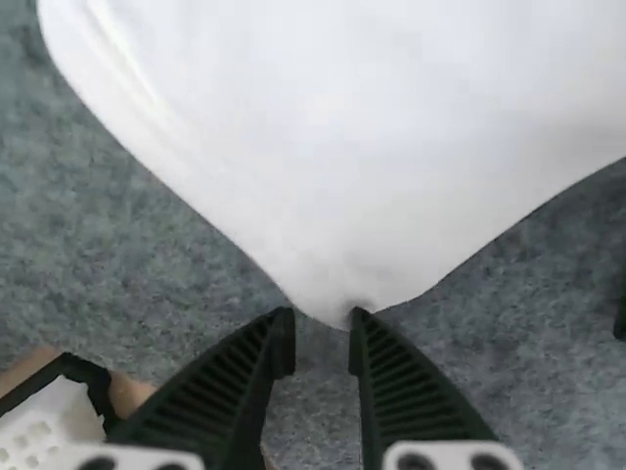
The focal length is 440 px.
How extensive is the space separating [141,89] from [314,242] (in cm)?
5.7

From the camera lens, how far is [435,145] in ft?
0.348

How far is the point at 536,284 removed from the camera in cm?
12.2

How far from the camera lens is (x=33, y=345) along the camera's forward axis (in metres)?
0.144

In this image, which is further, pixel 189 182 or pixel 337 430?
pixel 337 430

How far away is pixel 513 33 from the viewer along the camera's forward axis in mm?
94

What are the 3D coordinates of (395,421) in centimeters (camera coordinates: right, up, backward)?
(1.6, -3.5, -8.3)

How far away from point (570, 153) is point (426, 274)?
46 millimetres

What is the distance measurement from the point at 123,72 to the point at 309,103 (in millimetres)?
43

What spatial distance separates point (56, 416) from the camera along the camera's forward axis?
138 millimetres

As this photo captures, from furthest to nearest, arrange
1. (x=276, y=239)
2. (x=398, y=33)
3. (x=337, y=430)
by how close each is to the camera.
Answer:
(x=337, y=430) > (x=276, y=239) > (x=398, y=33)

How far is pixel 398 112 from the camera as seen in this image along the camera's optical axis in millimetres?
103

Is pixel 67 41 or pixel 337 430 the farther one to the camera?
pixel 337 430

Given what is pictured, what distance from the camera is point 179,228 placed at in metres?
0.121

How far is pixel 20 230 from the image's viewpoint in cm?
12.4

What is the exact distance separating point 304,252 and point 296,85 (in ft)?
0.144

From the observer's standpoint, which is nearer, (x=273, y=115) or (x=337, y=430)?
(x=273, y=115)

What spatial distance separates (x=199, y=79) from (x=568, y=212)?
0.315 feet

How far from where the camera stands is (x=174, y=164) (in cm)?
11.3

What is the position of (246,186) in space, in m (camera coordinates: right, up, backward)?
(-0.016, 0.011, -0.114)

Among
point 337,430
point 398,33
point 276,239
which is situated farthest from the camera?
point 337,430

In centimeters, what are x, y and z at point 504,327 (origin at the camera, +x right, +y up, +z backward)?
(5.7, -2.8, -12.9)
